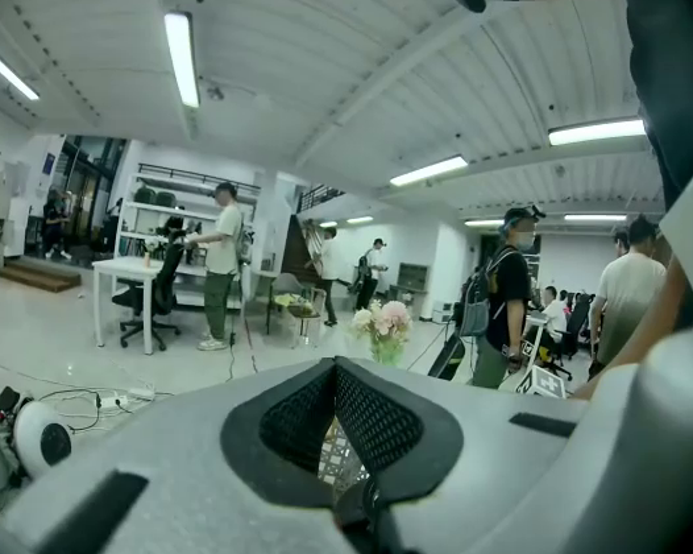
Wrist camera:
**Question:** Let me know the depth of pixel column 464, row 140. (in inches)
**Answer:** Roughly 81.4in from the viewpoint.

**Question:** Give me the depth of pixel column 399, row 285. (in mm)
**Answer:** It's 5005mm away.

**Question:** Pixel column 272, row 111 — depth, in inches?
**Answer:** Somewhere near 77.0in.

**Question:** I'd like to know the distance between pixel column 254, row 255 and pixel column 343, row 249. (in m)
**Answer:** Straight line: 3.354m.

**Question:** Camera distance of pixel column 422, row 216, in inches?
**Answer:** The camera is 181.3in from pixel column 422, row 216.

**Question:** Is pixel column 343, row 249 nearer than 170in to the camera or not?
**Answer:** no

